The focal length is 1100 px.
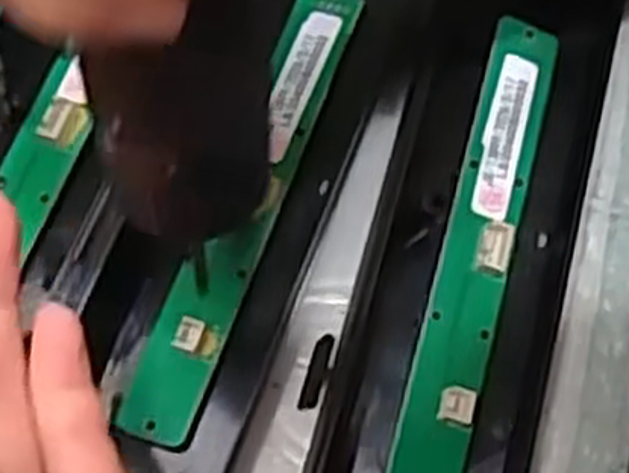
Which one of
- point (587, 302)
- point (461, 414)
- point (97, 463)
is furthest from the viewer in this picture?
point (587, 302)

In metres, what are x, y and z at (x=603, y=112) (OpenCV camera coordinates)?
(0.083, -0.036, 0.316)

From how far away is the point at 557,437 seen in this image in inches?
11.16

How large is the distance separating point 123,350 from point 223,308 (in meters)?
0.033

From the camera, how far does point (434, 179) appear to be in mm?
301

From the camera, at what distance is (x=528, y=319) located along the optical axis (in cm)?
28.8

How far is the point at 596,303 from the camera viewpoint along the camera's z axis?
0.297m

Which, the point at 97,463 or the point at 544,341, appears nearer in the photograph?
the point at 97,463

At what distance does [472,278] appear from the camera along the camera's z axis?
0.931 feet

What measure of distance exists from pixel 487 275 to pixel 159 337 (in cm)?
8.6

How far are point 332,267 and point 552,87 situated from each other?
3.17 inches

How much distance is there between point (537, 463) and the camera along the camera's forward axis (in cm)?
28.1

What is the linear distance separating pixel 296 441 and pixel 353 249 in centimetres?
5.6

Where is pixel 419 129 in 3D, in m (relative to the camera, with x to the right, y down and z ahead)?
(0.029, -0.030, 0.305)

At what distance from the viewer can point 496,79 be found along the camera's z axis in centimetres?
30.5

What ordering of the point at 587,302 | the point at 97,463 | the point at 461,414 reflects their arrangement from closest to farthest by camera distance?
the point at 97,463 < the point at 461,414 < the point at 587,302

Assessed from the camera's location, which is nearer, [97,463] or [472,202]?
[97,463]

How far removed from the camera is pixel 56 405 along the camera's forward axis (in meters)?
0.233

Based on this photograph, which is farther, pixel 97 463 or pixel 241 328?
pixel 241 328

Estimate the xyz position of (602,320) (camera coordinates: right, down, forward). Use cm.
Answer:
(7.7, 2.2, 29.5)

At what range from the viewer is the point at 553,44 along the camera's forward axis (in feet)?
1.023

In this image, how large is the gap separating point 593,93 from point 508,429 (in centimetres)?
10.1
